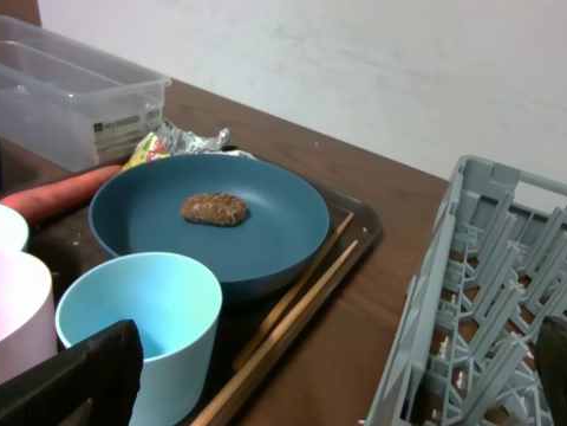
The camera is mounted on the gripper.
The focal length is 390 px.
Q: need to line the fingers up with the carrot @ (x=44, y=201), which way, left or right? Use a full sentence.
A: Measured against the claw, the carrot @ (x=44, y=201) lies left.
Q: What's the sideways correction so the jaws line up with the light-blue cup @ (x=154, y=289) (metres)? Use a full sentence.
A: To line the gripper up with the light-blue cup @ (x=154, y=289), it needs to move 0.113 m left.
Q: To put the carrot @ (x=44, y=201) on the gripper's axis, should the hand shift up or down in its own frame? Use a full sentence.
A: To aim directly at the carrot @ (x=44, y=201), the end effector must shift, in its own frame, down.
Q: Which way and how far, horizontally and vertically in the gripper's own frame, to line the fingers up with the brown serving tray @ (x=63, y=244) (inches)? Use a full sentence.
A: To center the brown serving tray @ (x=63, y=244) on the tool axis, the gripper moves 9.6 in left and 3.6 in down.
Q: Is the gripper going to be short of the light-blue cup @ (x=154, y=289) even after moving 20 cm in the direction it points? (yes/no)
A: No.
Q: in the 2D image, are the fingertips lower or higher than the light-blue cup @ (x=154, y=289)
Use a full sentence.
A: The fingertips are lower in the 2D image.
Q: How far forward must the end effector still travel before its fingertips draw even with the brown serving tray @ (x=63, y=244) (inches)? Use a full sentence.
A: The along-axis distance from the fingertips to the brown serving tray @ (x=63, y=244) works out to 8.5 in.
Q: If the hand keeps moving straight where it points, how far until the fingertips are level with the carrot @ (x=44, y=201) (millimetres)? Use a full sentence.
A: The axial distance from the jaws to the carrot @ (x=44, y=201) is 237 mm.
